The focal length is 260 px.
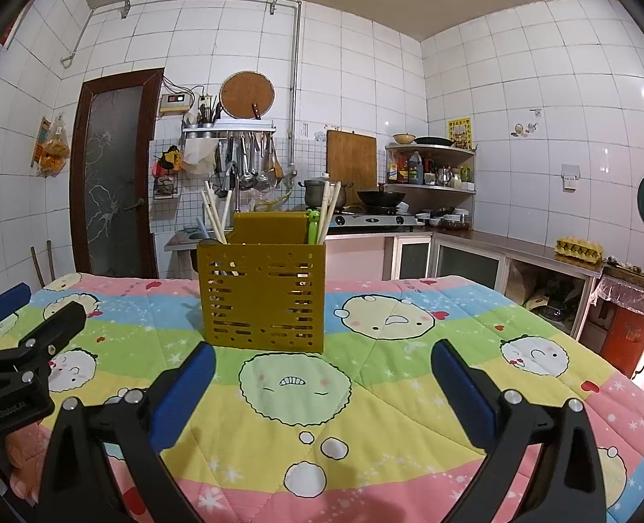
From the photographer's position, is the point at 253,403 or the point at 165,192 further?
the point at 165,192

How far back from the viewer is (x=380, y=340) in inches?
12.51

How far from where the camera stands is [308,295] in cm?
29.3

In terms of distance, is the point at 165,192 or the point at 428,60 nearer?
the point at 165,192

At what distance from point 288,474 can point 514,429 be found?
0.156 m

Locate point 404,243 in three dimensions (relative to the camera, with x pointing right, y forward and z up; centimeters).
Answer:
(49.3, 151.6, 10.5)

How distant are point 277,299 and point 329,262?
3.587ft

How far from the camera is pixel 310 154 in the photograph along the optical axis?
173.1 centimetres

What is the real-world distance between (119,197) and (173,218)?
1.380 ft

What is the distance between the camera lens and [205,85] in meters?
1.311

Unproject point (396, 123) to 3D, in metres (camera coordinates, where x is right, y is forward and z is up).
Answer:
(0.634, 1.973, 1.184)

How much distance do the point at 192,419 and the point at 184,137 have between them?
1.579m

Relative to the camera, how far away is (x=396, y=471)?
0.448ft

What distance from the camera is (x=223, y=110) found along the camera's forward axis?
4.598 ft

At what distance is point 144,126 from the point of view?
1220 mm

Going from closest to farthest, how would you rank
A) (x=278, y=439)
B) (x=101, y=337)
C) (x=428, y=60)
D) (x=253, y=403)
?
(x=278, y=439) → (x=253, y=403) → (x=101, y=337) → (x=428, y=60)

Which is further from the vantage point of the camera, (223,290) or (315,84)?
(315,84)

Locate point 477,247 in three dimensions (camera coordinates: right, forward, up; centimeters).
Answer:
(86.1, 127.9, 7.8)

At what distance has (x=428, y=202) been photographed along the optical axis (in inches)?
86.25

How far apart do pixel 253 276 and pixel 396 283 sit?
0.323 m

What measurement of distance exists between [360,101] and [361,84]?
17.0 centimetres

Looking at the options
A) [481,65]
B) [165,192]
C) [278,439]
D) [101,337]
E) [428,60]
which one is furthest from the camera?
[428,60]

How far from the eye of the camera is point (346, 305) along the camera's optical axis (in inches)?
16.72
